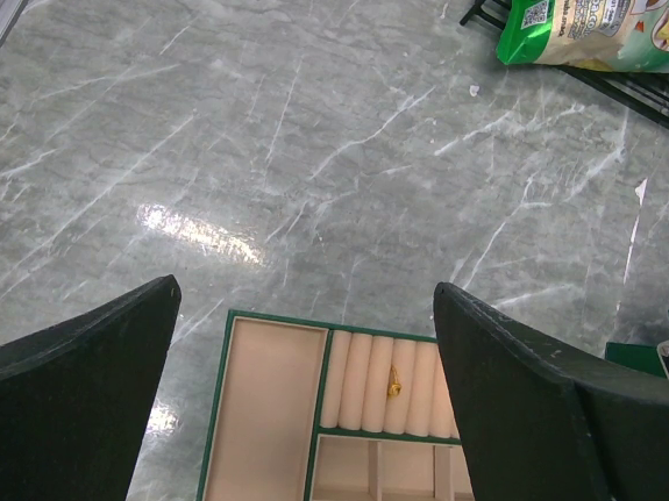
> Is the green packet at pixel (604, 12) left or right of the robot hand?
right
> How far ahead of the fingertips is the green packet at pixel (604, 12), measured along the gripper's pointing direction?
about 9.1 inches
